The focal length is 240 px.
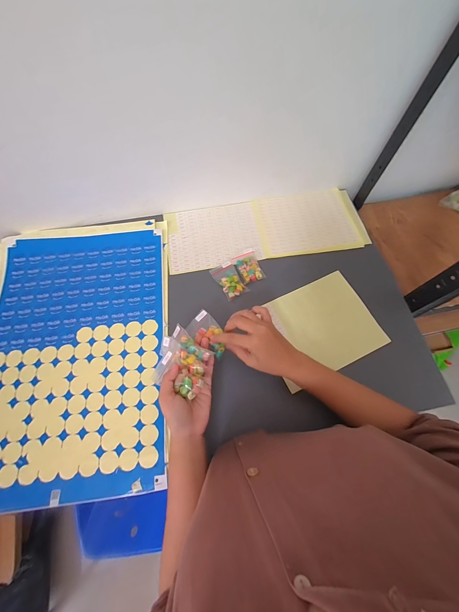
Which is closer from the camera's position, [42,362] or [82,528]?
[42,362]

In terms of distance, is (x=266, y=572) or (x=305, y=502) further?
(x=305, y=502)

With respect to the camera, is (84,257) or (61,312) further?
(84,257)

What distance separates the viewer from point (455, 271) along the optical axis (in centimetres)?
39.0

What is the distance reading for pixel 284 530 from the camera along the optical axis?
0.192 meters

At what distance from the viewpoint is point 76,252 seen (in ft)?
1.745

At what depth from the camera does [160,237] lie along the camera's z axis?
0.541 meters

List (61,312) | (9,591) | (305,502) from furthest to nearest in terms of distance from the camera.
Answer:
(9,591), (61,312), (305,502)

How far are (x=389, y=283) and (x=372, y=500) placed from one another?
42.8 cm

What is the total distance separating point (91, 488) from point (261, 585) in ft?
1.008

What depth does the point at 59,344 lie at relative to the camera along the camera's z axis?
45.1cm

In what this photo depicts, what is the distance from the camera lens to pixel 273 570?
174mm

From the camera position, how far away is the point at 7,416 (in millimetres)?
404

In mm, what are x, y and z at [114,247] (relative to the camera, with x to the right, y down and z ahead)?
(-252, -128, 534)

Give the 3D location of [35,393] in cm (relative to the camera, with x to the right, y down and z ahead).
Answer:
(-33.2, 14.9, 41.8)

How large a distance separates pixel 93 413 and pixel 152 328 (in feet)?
0.550

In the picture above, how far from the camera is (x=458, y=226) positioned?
600 millimetres

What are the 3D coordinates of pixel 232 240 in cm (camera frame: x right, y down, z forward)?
(0.7, -14.6, 54.5)

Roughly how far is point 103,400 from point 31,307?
9.67 inches

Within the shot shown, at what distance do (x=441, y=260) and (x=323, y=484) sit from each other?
58.7cm

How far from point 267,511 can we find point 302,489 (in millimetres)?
35

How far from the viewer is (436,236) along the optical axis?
59.0cm

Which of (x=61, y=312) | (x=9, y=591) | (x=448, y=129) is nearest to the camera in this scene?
(x=61, y=312)
